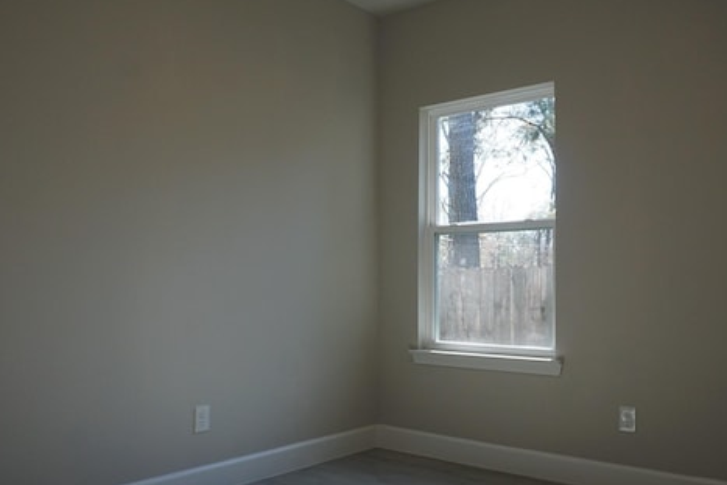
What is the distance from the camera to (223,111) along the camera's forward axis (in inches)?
140

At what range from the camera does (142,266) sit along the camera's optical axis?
10.3 feet

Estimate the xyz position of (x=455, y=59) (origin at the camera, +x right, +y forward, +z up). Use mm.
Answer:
(574, 4196, 1137)

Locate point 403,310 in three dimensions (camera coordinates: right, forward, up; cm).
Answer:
(27, 435, -44)

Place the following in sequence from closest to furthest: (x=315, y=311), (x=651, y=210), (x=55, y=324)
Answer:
(x=55, y=324) → (x=651, y=210) → (x=315, y=311)

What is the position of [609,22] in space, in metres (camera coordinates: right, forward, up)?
(1.32, 3.58, 1.17)

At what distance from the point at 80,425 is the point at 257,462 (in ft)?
3.42

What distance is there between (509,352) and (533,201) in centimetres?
89

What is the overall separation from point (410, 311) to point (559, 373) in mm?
1086

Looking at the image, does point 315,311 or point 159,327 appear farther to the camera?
point 315,311

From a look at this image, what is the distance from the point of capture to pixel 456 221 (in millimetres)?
4234

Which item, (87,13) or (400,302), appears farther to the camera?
(400,302)

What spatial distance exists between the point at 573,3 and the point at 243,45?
1.83m

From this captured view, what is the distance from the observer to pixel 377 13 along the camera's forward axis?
455 cm

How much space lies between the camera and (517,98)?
3.98 metres

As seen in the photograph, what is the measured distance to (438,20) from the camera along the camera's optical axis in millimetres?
4309

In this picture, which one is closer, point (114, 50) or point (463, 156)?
point (114, 50)

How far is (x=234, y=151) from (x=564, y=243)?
6.09ft

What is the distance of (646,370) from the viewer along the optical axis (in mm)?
3332

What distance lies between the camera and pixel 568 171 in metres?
3.67

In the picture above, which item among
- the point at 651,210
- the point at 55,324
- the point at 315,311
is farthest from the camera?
the point at 315,311

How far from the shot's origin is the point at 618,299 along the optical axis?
11.3ft

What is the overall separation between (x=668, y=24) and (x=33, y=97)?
118 inches
